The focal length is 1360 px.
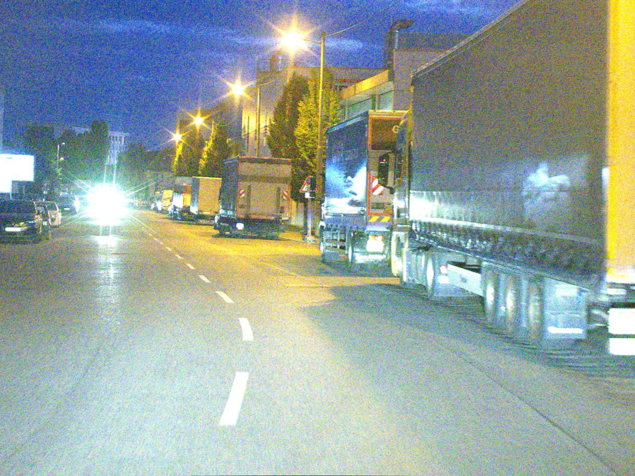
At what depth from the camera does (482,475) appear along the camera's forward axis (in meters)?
7.96

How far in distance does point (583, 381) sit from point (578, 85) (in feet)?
10.0

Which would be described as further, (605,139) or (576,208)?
(576,208)

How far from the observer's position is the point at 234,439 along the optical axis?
8.98m

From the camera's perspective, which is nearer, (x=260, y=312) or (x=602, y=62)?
(x=602, y=62)

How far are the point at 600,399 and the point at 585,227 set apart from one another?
8.50 feet

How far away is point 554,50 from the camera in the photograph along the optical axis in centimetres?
1479

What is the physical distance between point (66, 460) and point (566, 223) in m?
7.21

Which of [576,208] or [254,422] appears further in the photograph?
[576,208]

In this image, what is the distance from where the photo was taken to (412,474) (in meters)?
7.91

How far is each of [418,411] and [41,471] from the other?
343 centimetres

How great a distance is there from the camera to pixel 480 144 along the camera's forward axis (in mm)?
19278

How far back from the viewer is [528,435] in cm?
936

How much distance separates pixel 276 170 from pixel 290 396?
54014 millimetres

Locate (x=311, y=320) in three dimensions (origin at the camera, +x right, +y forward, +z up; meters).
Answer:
(-0.08, 18.29, -1.10)

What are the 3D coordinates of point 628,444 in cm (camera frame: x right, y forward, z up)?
(205, 901, -136)

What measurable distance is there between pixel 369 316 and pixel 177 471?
11.2 metres

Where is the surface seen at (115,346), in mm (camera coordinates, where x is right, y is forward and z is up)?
(-2186, 14668, -1164)

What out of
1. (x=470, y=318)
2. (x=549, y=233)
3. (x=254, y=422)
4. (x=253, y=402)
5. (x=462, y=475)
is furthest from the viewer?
(x=470, y=318)

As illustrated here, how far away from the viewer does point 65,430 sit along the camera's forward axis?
9.32 metres

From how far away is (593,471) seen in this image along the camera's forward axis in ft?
26.5

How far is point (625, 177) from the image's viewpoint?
39.4 feet

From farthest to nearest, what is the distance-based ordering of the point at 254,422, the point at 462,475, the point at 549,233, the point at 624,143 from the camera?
the point at 549,233
the point at 624,143
the point at 254,422
the point at 462,475
